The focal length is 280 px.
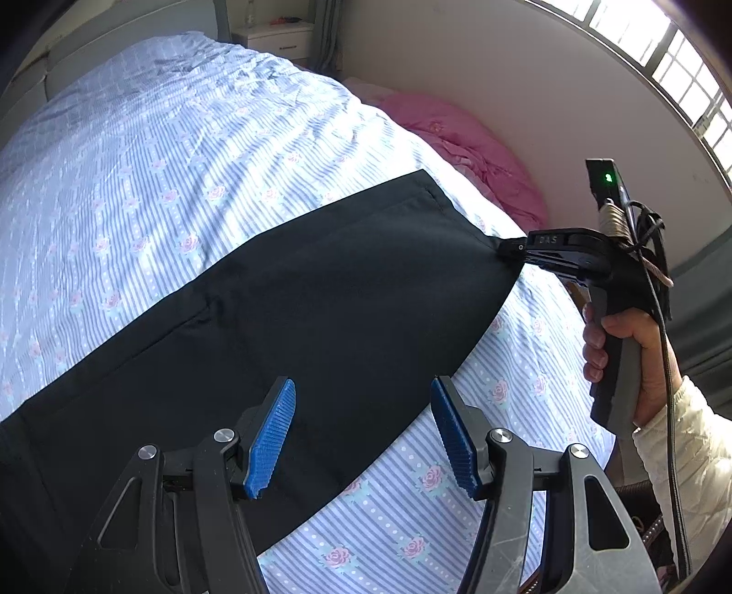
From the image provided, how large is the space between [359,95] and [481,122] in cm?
60.4

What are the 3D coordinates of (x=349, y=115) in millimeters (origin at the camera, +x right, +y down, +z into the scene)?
(-21, -305, 367)

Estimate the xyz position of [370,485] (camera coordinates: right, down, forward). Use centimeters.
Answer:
(0.6, 13.3, 18.2)

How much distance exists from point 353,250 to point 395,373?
0.372 feet

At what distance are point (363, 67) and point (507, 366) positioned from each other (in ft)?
5.345

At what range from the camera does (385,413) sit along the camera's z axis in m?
0.204

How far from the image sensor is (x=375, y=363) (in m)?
0.217

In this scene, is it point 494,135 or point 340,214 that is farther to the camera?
point 494,135

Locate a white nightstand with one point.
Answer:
(274,39)

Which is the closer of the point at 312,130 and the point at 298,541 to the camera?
the point at 298,541

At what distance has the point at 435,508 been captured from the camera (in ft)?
0.592

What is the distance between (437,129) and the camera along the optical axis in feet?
2.817

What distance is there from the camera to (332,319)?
0.733ft

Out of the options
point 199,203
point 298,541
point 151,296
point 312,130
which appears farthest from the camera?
point 312,130

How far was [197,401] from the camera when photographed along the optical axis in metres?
0.177

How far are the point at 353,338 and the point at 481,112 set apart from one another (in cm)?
115.1

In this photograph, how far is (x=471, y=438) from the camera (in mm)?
76

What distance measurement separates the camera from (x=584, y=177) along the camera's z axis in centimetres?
69.4
